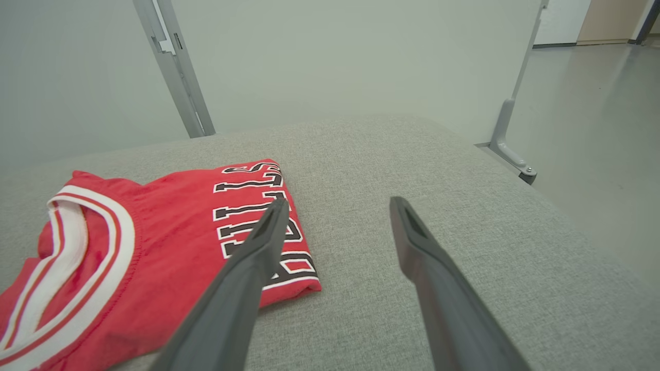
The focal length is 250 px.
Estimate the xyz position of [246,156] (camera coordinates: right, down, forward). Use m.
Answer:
(-0.109, -0.039, 0.331)

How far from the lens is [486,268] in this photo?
20.0cm

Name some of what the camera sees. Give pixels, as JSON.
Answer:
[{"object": "floor", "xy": [593, 118]}]

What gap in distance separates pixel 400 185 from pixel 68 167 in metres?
0.463

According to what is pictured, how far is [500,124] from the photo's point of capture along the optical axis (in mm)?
896

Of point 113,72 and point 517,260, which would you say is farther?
point 113,72

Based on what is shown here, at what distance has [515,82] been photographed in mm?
793

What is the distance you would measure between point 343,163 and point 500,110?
820 mm

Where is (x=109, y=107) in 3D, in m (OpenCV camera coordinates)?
(-0.519, -0.187, 0.576)

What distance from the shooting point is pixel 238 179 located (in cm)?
26.2

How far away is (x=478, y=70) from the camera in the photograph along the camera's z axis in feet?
2.404

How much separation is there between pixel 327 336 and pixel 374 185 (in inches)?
6.43

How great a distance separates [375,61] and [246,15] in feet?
1.058

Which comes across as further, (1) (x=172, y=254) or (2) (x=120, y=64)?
(2) (x=120, y=64)

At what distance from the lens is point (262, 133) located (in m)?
0.384

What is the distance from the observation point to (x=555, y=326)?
0.162 m

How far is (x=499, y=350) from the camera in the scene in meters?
0.053

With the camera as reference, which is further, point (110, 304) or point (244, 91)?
point (244, 91)
